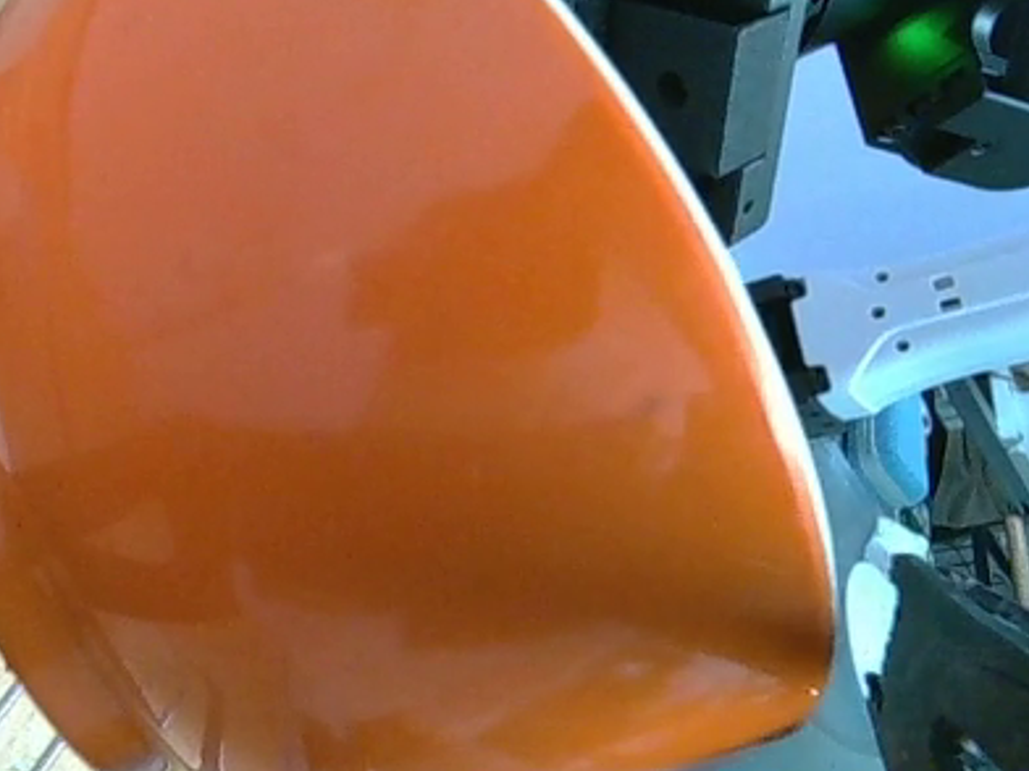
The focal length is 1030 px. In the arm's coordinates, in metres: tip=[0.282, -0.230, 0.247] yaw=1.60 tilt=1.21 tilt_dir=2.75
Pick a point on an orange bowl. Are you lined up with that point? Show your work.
Orange bowl: at (321, 363)
Spot straight below the gripper: (381, 620)
Offset right in the image ≈ -0.025 m
Offset up in the image ≈ 0.012 m
Image right, in the arm's axes = (cos(yaw), sin(yaw)) = (cos(1.60), sin(1.60)) = (-0.029, 1.000)
Image up, in the arm's axes = (-sin(yaw), cos(yaw)) = (-1.000, -0.029)
Move = offset right * image right + offset up * image up = -0.025 * (-0.029, 1.000) + 0.012 * (-1.000, -0.029) = (-0.011, -0.025) m
Goal = tip + move = (0.282, -0.230) + (-0.011, -0.025) = (0.271, -0.255) m
Distance to move = sqrt((-0.011)^2 + (-0.025)^2) = 0.027 m
Lined up (within 0.02 m)? 0.027 >= 0.02, so no
